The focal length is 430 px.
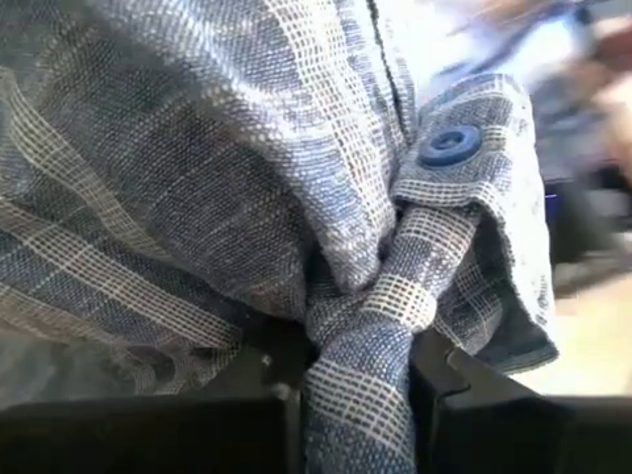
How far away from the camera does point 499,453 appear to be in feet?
0.145

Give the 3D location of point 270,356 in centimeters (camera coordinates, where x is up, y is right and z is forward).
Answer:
(-2.0, -0.8, 7.1)

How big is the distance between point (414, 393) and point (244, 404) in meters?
0.040

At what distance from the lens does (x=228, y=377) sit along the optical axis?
63mm

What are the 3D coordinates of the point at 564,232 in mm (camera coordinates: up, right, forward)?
(26, 1372, 2347)

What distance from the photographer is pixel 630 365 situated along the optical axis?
2823 mm

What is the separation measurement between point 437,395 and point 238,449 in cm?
3.4

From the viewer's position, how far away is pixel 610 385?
2578 mm

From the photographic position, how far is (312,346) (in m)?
0.075

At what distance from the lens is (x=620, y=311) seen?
309.8 centimetres

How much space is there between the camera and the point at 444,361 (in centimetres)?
6.9

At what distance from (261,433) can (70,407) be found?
16 millimetres

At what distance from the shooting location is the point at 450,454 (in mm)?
55

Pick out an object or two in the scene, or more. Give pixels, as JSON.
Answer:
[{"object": "plaid shirt", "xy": [358, 345]}]
